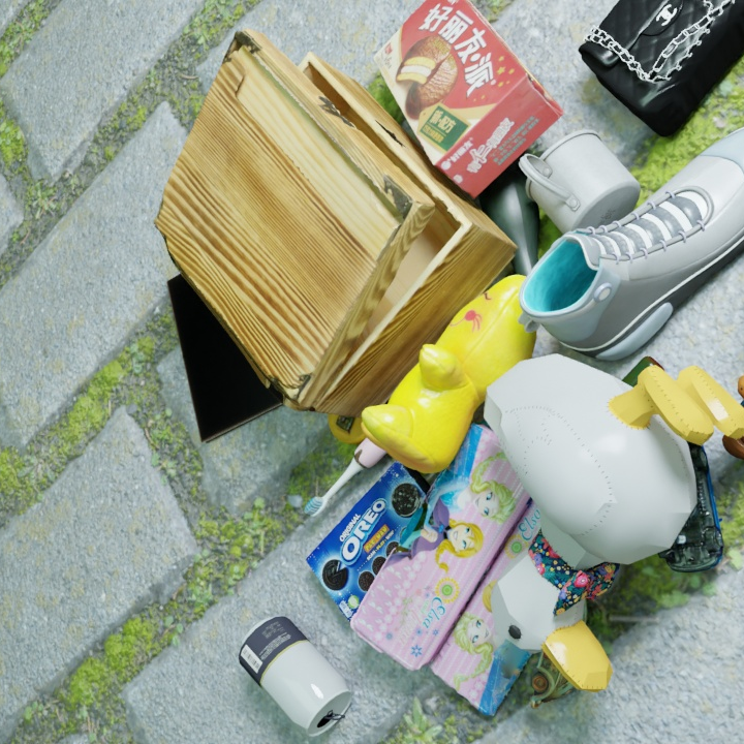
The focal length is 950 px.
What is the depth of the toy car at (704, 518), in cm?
79.5
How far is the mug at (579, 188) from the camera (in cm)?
85.0
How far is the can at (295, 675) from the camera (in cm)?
94.2
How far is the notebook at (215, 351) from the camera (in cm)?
108.6
